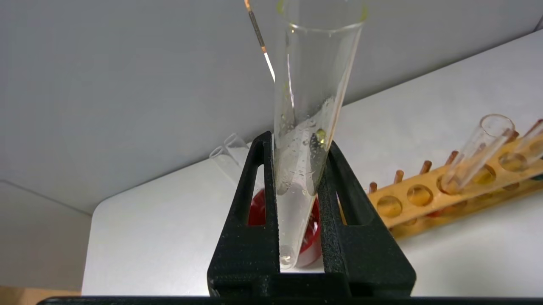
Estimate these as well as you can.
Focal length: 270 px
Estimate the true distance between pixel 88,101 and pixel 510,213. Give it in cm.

51.0

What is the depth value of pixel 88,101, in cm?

33.3

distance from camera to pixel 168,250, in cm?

40.0

